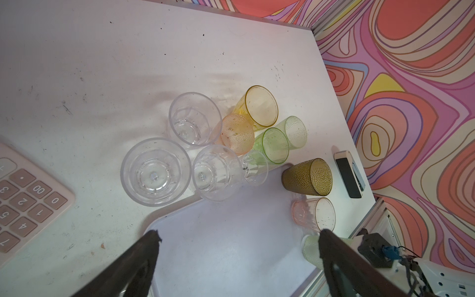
### State the lateral offset of the calculator near 43,200 with respect to the gripper tips. Give it in inches. A rough figure will do. Reply in plain English.
10 inches left, approximately.

### After going 2.2 inches forward, am I still short of the calculator near 43,200? Write 1 for yes and 0 for no.
1

